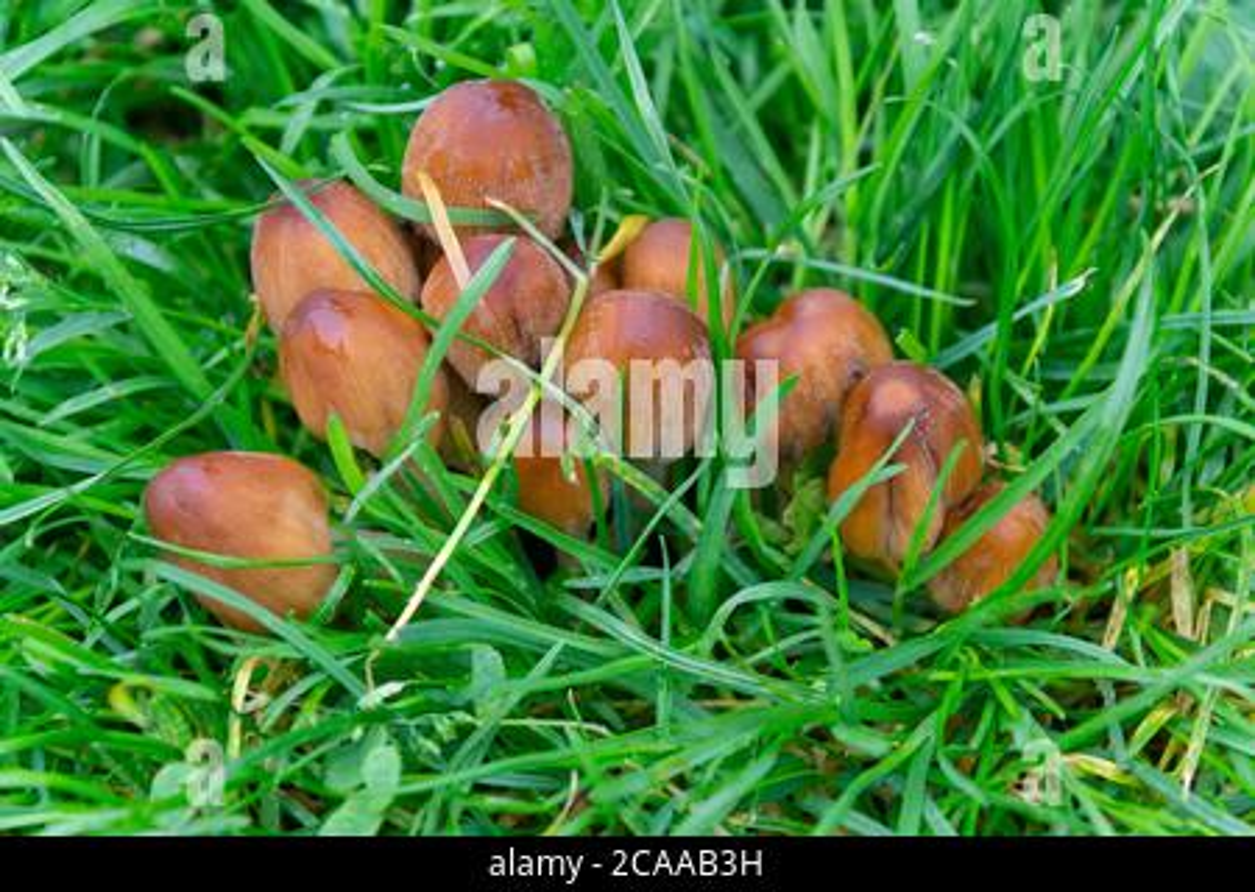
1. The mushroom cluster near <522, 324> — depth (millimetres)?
387
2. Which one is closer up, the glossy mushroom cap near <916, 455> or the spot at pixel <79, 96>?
glossy mushroom cap near <916, 455>
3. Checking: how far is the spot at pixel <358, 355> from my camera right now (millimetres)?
381
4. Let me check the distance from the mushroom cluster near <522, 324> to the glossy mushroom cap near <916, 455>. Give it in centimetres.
5.9
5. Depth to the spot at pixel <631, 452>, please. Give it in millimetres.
389
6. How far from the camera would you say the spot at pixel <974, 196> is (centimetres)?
43.7
